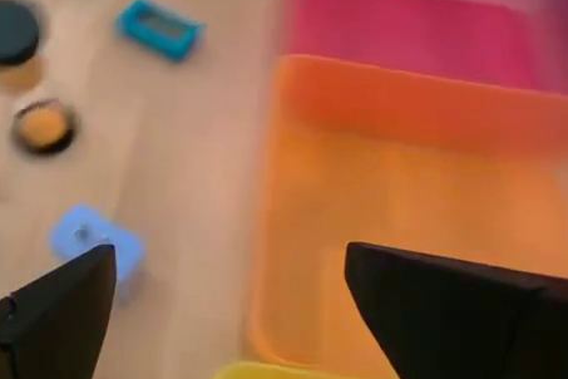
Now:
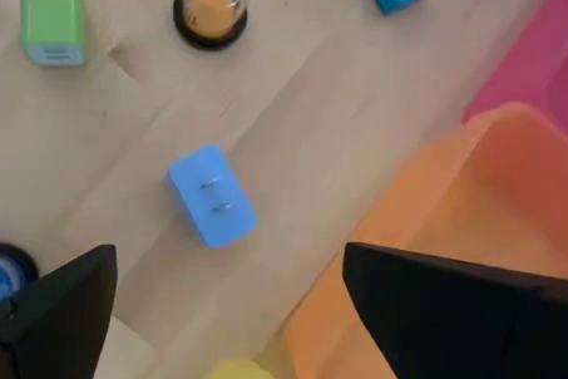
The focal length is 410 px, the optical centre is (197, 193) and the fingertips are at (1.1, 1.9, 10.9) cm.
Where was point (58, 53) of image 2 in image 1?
out of view
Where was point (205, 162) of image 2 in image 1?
[76, 219]
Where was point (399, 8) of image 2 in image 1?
[185, 53]
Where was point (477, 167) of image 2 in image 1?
[300, 119]
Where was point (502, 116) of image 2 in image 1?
[286, 68]
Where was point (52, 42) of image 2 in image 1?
out of view
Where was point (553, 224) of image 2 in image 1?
[393, 126]
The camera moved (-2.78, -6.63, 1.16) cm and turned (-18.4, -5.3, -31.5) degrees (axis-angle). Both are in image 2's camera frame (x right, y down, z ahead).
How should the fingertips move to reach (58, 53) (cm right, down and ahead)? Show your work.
Same point in image 1: out of view, so can't triangulate
Depth ≈ 22.6 cm
Right of the camera = (x - centre x) * depth / focal length = (58 - 197) * 22.6 / 410 = -7.7 cm
Down from the camera = (y - centre y) * depth / focal length = (53 - 193) * 22.6 / 410 = -7.7 cm
Offset = (right, down, depth) - fingertips = (-7.7, -7.7, 22.6) - (1.1, 1.9, 10.9) = (-8.8, -9.6, 11.7) cm
Between the fingers? no
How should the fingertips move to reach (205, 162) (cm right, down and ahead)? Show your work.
Same point in image 1: (76, 219)
Lens distortion: small
Without the rotation = (76, 219) rotated by (18.4, 5.3, 31.5) degrees = (150, 32)
Disparity in y = 32 - 162 = -130 px
Pixels from centre = 32 - 193 = -161 px
Depth = (focal length * move down - pixels from centre * move ahead) / disparity = (410 * (-6.63) - (-161) * 1.16) / (-130) = (-2718.3 - (-186.76)) / (-130) = -2531.54 / (-130) = 19.5 cm
Right of the camera = (x - centre x) * depth / focal length = (205 - 197) * 19.5 / 410 = 0.4 cm
Down from the camera = (y - centre y) * depth / focal length = (162 - 193) * 19.5 / 410 = -1.5 cm
Offset = (right, down, depth) - fingertips = (0.4, -1.5, 19.5) - (1.1, 1.9, 10.9) = (-0.7, -3.4, 8.6) cm
Between the fingers? no
